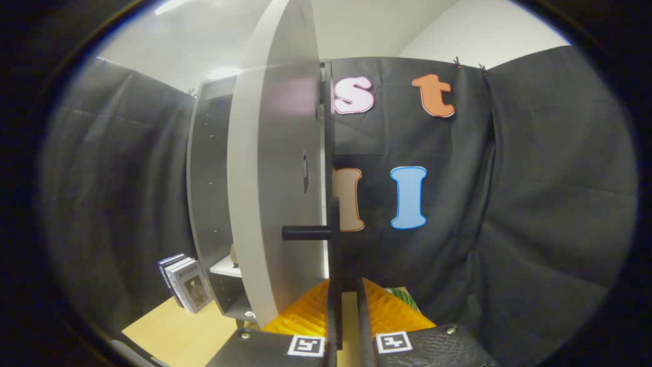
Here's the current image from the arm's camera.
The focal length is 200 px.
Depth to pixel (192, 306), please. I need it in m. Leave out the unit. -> 0.558
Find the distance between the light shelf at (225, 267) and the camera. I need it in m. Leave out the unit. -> 0.492
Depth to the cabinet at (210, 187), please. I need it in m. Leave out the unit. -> 0.551
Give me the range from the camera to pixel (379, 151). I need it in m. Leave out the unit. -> 0.847
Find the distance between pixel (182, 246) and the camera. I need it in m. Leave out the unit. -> 0.940
